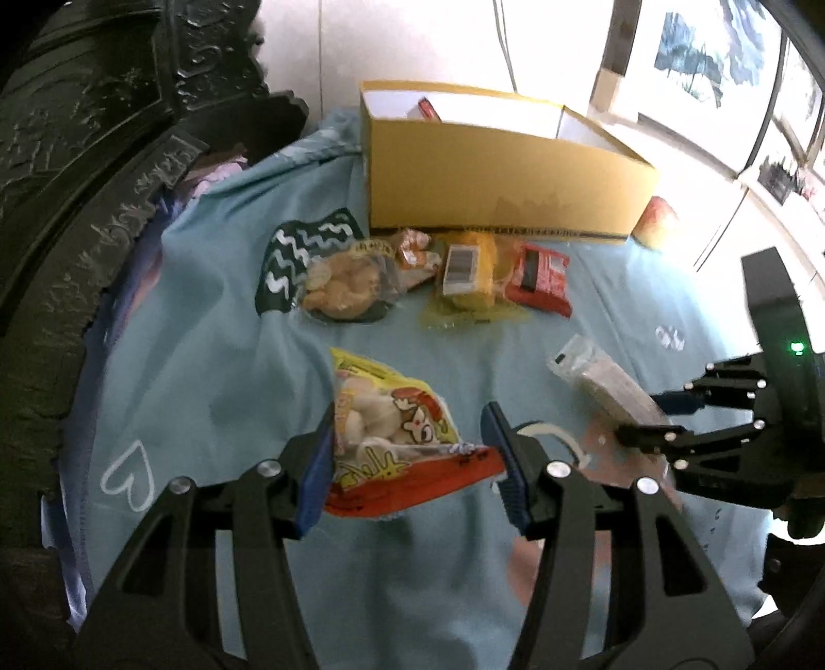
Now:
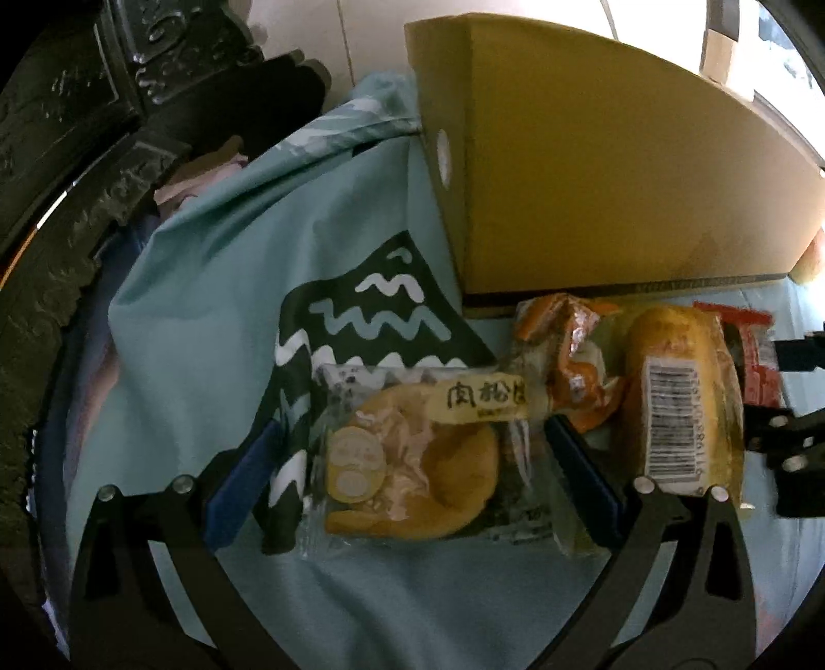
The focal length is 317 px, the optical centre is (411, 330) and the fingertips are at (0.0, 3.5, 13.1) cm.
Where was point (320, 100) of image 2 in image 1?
[301, 126]
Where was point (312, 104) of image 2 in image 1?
[294, 128]
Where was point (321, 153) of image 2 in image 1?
[301, 162]
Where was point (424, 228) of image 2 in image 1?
[355, 205]
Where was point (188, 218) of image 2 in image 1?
[222, 189]
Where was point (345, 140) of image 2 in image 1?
[315, 155]
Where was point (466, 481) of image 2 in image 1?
[365, 282]
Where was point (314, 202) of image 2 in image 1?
[297, 187]
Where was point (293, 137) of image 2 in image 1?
[284, 150]
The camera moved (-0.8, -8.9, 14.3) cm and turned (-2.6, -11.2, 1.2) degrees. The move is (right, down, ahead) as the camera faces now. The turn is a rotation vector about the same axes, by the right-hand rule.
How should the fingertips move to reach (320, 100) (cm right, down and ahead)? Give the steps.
In image 1: (301, 126)
Lens distortion: too large to triangulate
Depth ≈ 21.1 cm
Right of the camera ≈ -7.8 cm
Down from the camera ≈ -19.7 cm
From the fingertips = (right, down, depth) - fingertips = (-7.8, -19.7, 21.1) - (0.0, 3.5, 13.1) = (-7.8, -23.2, 8.0) cm
Between the fingers? no
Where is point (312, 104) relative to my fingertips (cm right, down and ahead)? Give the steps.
In image 1: (294, 128)
Lens distortion: too large to triangulate
Depth ≈ 21.1 cm
Right of the camera ≈ -8.5 cm
Down from the camera ≈ -19.4 cm
From the fingertips = (right, down, depth) - fingertips = (-8.5, -19.4, 21.1) - (0.0, 3.5, 13.1) = (-8.5, -22.9, 8.0) cm
Between the fingers? no
